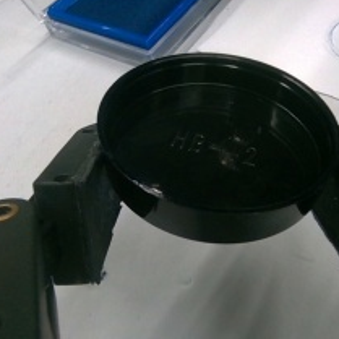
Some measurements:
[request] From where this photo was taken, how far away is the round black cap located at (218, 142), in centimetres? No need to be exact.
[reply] 9 cm.
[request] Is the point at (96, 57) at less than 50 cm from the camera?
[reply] Yes.
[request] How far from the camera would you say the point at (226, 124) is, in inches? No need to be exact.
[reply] 4 in.
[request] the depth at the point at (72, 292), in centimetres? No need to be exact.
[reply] 14 cm.
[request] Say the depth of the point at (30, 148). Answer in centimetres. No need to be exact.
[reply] 18 cm.
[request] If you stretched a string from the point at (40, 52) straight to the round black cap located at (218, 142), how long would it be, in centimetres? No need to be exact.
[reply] 18 cm.
